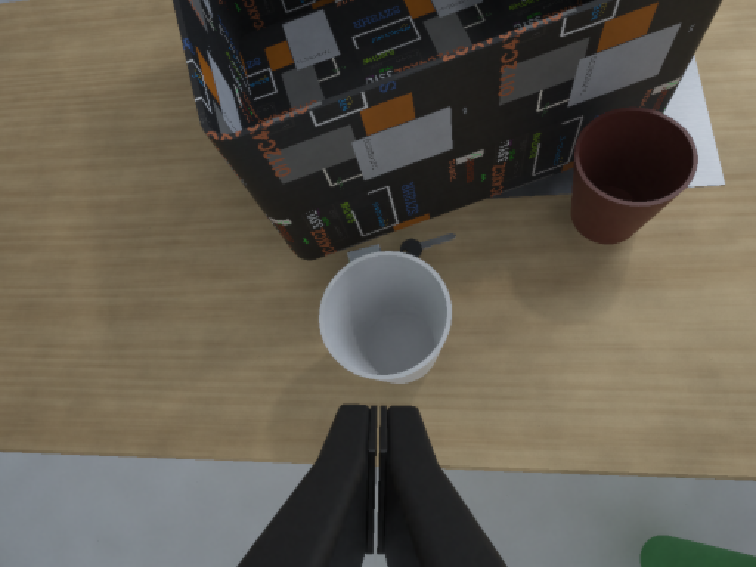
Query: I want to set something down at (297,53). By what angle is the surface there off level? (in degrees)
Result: 0°.
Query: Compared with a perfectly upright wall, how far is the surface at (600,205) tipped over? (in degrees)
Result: 8°.
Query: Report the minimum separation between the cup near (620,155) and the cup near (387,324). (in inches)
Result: 4.8 inches.
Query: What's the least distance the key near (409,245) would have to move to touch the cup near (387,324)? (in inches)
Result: 1.7 inches.
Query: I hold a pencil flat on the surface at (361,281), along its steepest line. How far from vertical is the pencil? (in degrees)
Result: 9°.
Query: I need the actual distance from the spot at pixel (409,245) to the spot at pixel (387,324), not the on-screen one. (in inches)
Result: 2.9 inches.
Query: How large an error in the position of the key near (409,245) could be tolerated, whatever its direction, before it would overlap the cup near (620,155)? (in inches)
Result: 3.8 inches.
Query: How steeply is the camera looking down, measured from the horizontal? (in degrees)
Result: 68°.
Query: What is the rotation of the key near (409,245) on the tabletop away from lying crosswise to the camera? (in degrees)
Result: 5°.
